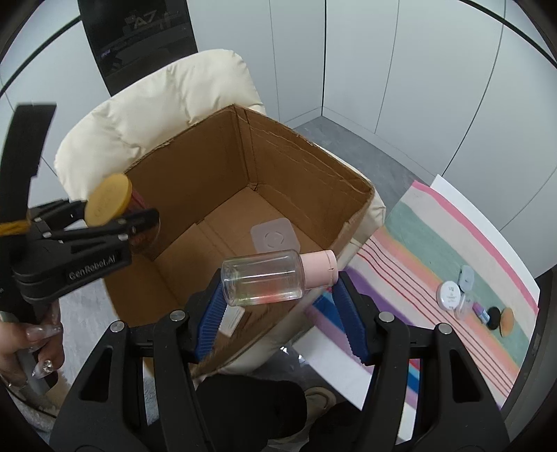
The surface at (437, 169) vs the surface at (141, 123), which is nearer the lens?
a: the surface at (141, 123)
b: the surface at (437, 169)
Answer: a: the surface at (141, 123)
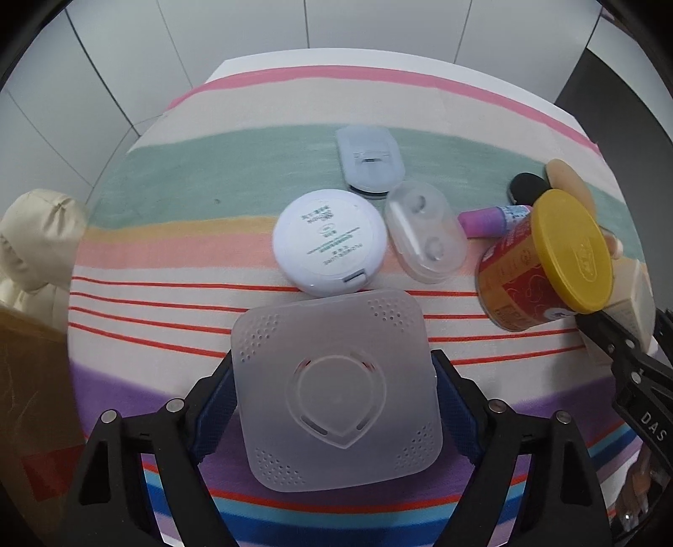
The surface at (382, 383) vs the surface at (204, 231), which is nearer the lens?
a: the surface at (382, 383)
b: the surface at (204, 231)
Answer: a: the surface at (382, 383)
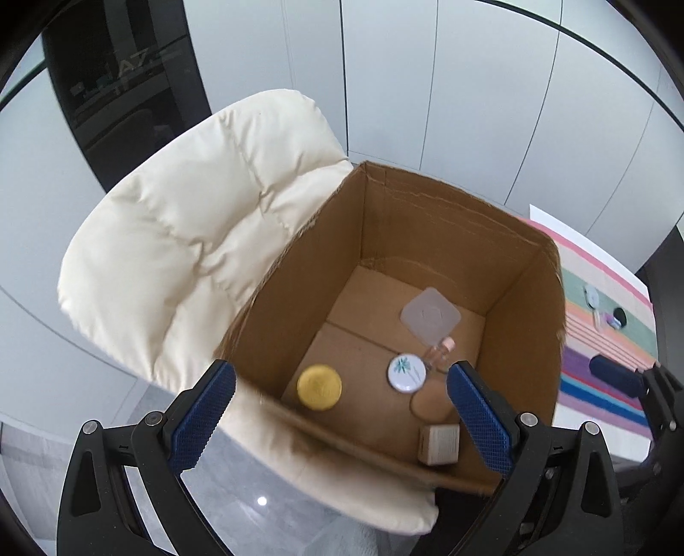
The surface at (241, 83) vs the surface at (544, 336), which is nearer the lens?
a: the surface at (241, 83)
b: the surface at (544, 336)
Answer: b: the surface at (544, 336)
